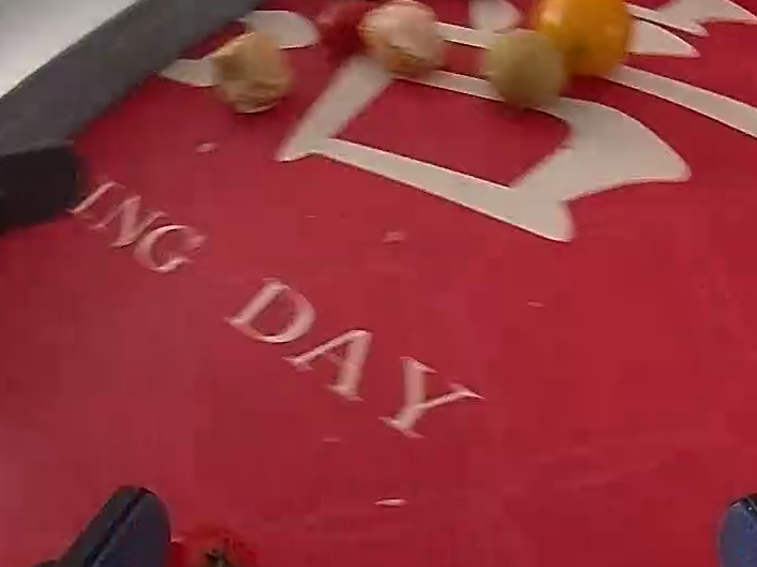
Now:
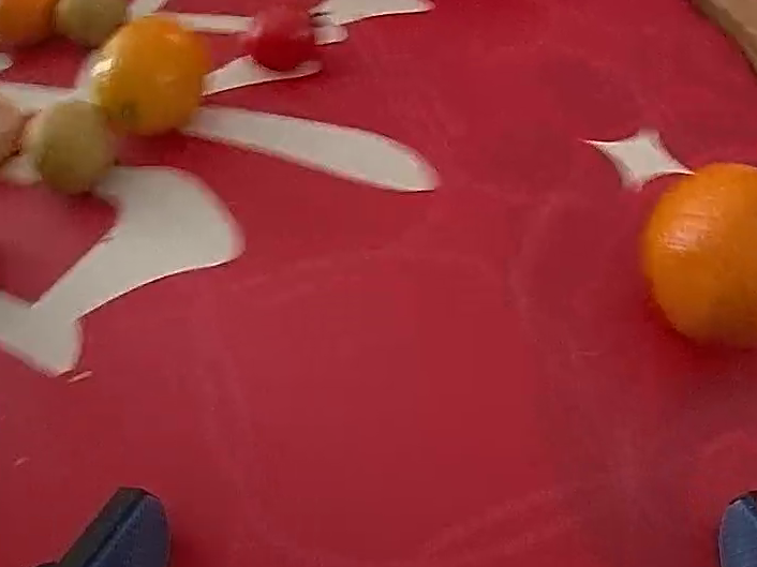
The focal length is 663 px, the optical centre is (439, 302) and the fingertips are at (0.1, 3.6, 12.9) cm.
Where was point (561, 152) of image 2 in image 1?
out of view
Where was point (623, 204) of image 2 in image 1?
out of view
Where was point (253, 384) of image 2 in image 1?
[728, 267]
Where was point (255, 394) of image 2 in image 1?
[732, 275]
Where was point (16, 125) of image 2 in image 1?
[443, 44]
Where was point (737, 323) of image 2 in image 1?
out of view
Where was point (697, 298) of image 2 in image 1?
out of view
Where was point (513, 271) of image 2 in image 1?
out of view
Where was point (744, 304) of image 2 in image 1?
out of view
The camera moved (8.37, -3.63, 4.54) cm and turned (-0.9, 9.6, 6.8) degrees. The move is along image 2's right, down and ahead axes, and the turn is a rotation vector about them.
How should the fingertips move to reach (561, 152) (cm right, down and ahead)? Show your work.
Same point in image 1: out of view, so can't triangulate
Estimated depth ≈ 16.8 cm
Right of the camera = (x - centre x) · depth / focal length = (561 - 439) · 16.8 / 663 = 3.1 cm
Down from the camera = (y - centre y) · depth / focal length = (152 - 302) · 16.8 / 663 = -3.8 cm
Offset = (right, down, depth) - fingertips = (3.1, -3.8, 16.8) - (0.1, 3.6, 12.9) = (3.0, -7.4, 3.9) cm
Would the fingertips close on that exact spot? no
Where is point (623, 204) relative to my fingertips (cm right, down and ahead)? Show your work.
Same point in image 1: out of view, so can't triangulate
Estimated depth ≈ 15.8 cm
Right of the camera = (x - centre x) · depth / focal length = (623 - 439) · 15.8 / 663 = 4.4 cm
Down from the camera = (y - centre y) · depth / focal length = (204 - 302) · 15.8 / 663 = -2.3 cm
Offset = (right, down, depth) - fingertips = (4.4, -2.3, 15.8) - (0.1, 3.6, 12.9) = (4.3, -5.9, 2.9) cm
Would the fingertips close on that exact spot? no
